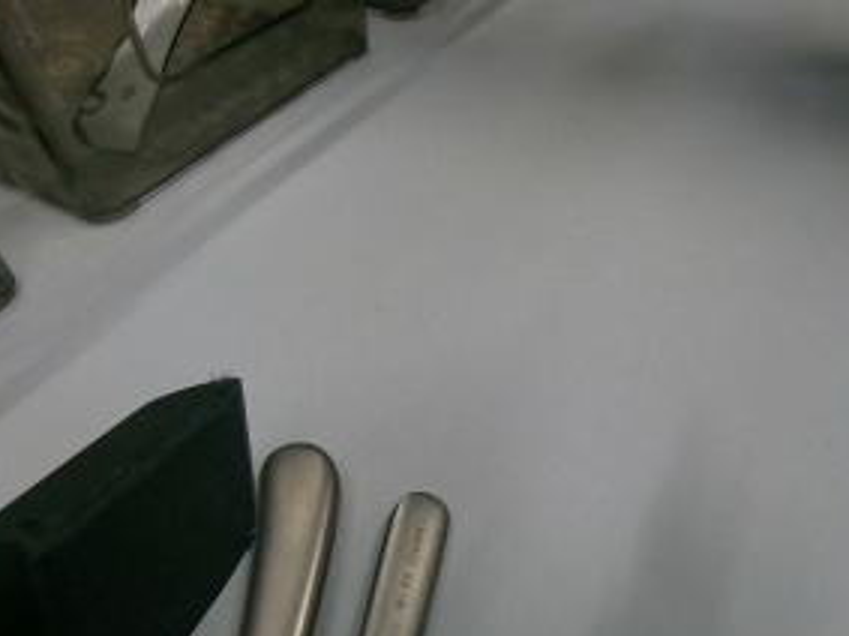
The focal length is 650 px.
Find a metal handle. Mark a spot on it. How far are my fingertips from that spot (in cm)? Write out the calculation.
Where the fingertips would meet: at (562, 403), depth: about 11.4 cm
Metal handle: at (298, 475), depth: about 14.9 cm
Ahead = object depth - fingertip depth = 14.9 - 11.4 = 3.5 cm
Right of the fingertips: about -5.7 cm
Down from the fingertips: about 1.9 cm
Distance = sqrt(ahead^2 + right^2 + down^2) = sqrt(3.5^2 + (-5.7)^2 + 1.9^2) = 7.0 cm
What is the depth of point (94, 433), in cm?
15.8
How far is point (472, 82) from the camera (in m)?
0.280
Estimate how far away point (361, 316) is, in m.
0.189
